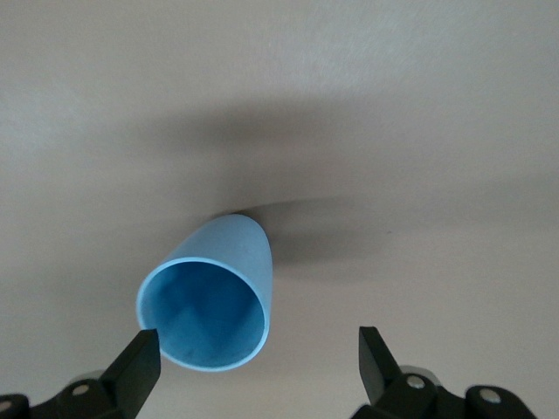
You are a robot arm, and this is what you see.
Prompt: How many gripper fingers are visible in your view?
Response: Two gripper fingers.

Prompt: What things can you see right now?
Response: I can see a blue cup, a pale surface and two black gripper fingers.

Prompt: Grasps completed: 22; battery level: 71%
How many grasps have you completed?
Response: I have completed 22 grasps.

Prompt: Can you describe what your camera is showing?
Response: A light blue cup lies on its side on a plain pale grey surface, with its open end facing my black gripper fingers.

Prompt: Could you tell me how far apart the spot at [215, 45] and the cup at [210, 301] really are, in meters? Round it.
Response: 0.19m.

Prompt: What depth does the camera see the spot at [172, 197] at, in meters? Round it.
Response: 0.29m.

Prompt: How far off is the cup at [210, 301] from whoever took this picture, in meters? Round it.
Response: 0.26m.

Prompt: I need to know: is the spot at [436, 38] nearer the camera than the spot at [183, 361] is? (yes/no)
Response: No.

